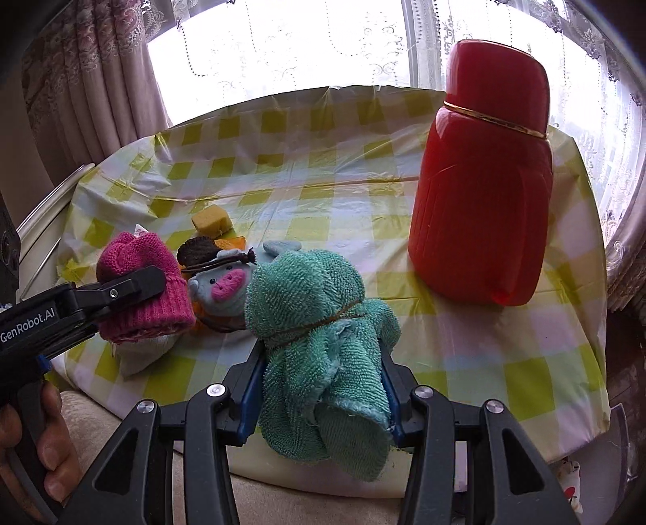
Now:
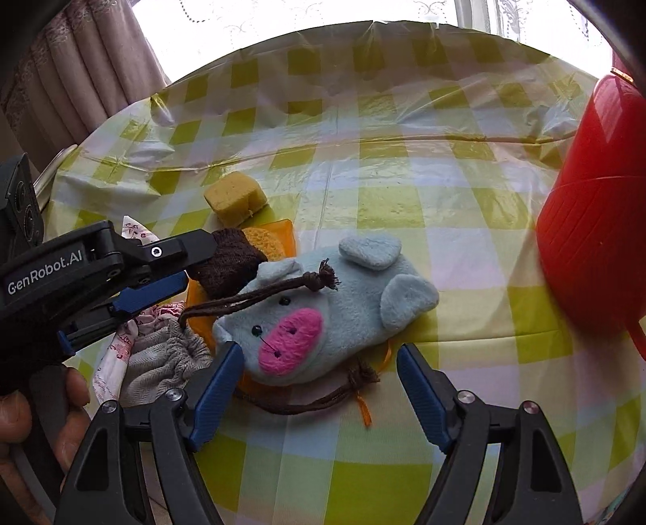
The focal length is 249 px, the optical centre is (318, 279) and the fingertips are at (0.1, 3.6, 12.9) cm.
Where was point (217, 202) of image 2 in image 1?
[199, 223]
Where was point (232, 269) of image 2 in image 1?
[204, 255]
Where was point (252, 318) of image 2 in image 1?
[211, 275]
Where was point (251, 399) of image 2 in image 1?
[203, 319]
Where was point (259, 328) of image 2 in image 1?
[213, 280]
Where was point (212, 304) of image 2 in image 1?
[191, 267]
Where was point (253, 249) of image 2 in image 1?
[217, 247]
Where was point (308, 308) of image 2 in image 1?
[239, 269]
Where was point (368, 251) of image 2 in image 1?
[278, 247]
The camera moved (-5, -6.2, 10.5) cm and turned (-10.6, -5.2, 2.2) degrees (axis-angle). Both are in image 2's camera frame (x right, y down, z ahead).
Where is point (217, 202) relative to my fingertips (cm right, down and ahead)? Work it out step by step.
Same point in image 1: (199, 223)
Lens distortion: large, but it has little effect on this depth
With the camera's turn undone = (199, 223) rotated by (10.6, 5.2, -2.2) degrees = (217, 180)
Disparity in y = 180 - 202 = -22 px
Pixels from centre = 180 - 279 = -99 px
Depth = (focal length * move down - pixels from centre * move ahead) / disparity = (249 * (-6.2) - (-99) * 10.5) / (-22) = (-1543.8 - (-1039.5)) / (-22) = -504.3 / (-22) = 22.9 cm
Right of the camera: about -10.2 cm
Down from the camera: about -7.8 cm
Offset = (right, down, depth) - fingertips = (-10.2, -7.8, 22.9) - (0.1, 3.6, 12.9) = (-10.3, -11.4, 10.0) cm
Between the fingers? no
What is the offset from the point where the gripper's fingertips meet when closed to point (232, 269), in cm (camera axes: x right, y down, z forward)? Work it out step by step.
Same point in image 1: (204, 255)
Lens distortion: small
With the camera's turn undone = (204, 255) rotated by (10.6, 5.2, -2.2) degrees = (225, 213)
Disparity in y = 213 - 269 = -56 px
Pixels from centre = 213 - 279 = -66 px
Depth = (focal length * move down - pixels from centre * move ahead) / disparity = (249 * (-6.2) - (-66) * 10.5) / (-56) = (-1543.8 - (-693)) / (-56) = -850.8 / (-56) = 15.2 cm
Right of the camera: about -5.4 cm
Down from the camera: about -0.6 cm
Offset = (right, down, depth) - fingertips = (-5.4, -0.6, 15.2) - (0.1, 3.6, 12.9) = (-5.5, -4.2, 2.3) cm
Between the fingers? no
